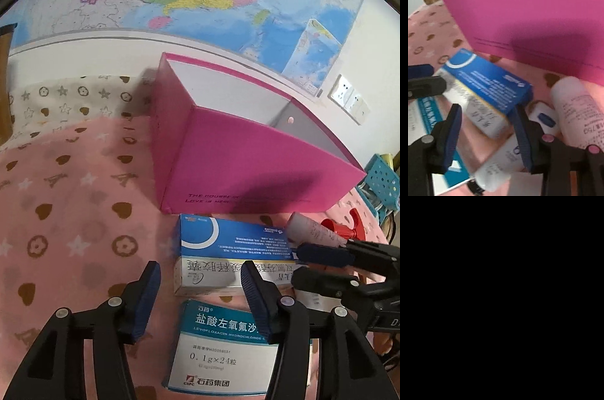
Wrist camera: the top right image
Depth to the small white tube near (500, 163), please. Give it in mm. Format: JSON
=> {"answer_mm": 124}
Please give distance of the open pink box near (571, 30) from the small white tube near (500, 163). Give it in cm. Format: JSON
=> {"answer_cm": 12}
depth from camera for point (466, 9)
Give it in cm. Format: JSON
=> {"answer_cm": 14}
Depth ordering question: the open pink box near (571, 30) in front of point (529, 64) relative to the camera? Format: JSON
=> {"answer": true}
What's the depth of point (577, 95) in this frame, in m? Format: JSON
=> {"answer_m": 0.12}
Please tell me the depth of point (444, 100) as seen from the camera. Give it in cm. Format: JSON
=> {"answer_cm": 19}
